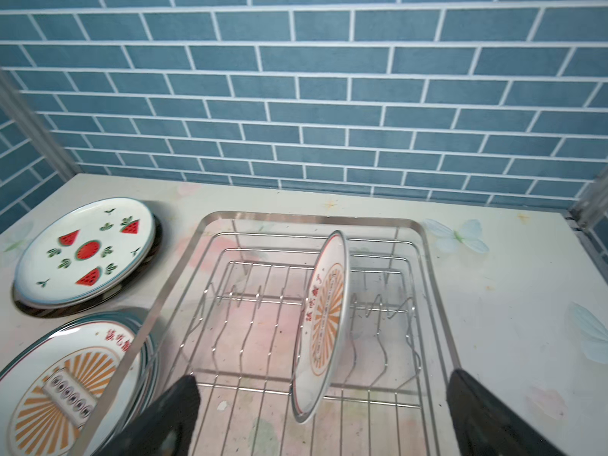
[request] Compute the depth of point x=60, y=245 in camera coordinates. Tell me briefly.
[reply] Close to 0.478 metres.
[request] which is nearer, point x=49, y=184 or point x=357, y=316
Answer in a sentence.
[reply] The nearer one is point x=357, y=316.
[request] what is distance of point x=32, y=368 to the camera
Answer in a sentence.
[reply] Its depth is about 0.346 metres.
[request] I'm trying to tell which is farther from the camera, point x=551, y=222 or point x=590, y=100. Tell me briefly.
[reply] Farther: point x=551, y=222
[request] Where along the depth axis is point x=595, y=131, counting from the camera? Tell me briefly.
[reply] Depth: 0.411 metres.
[request] I'm wondering how far point x=590, y=100 is from point x=357, y=316. Tell me briefly.
[reply] Just about 0.486 metres.
[request] How far apart are point x=32, y=368 and point x=60, y=245 in real space, point to point? Answer in a sentence.
[reply] The distance is about 0.206 metres.
